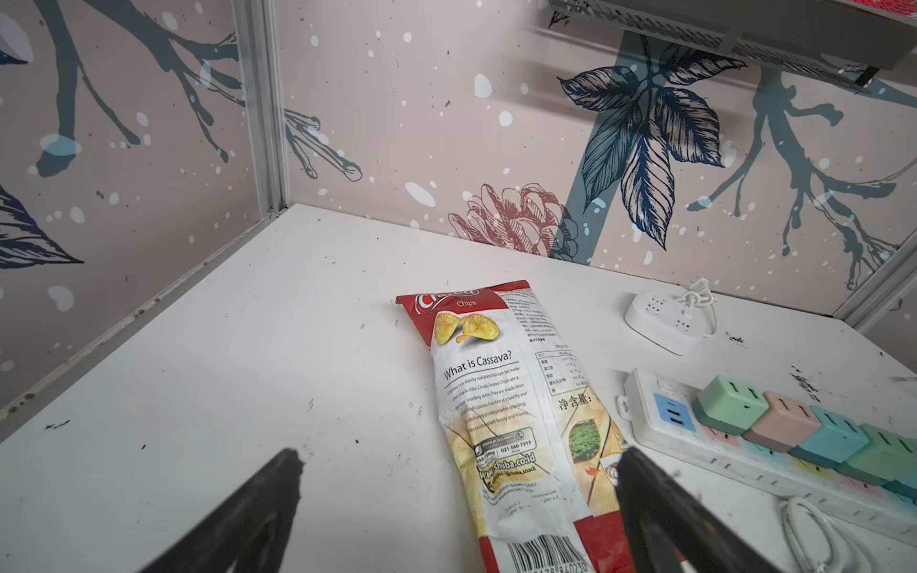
Query: Which way, right or left in the camera's view, would the power strip seen at (670,430) move if kicked on the side turned toward the light blue socket block seen at (838,438)?
(A) left (B) right
Result: A
Query: To swap the power strip seen at (670,430) and the light blue socket block seen at (838,438), which way should someone at the camera slide the light blue socket block seen at (838,438), right or left?
(A) right (B) left
Result: B
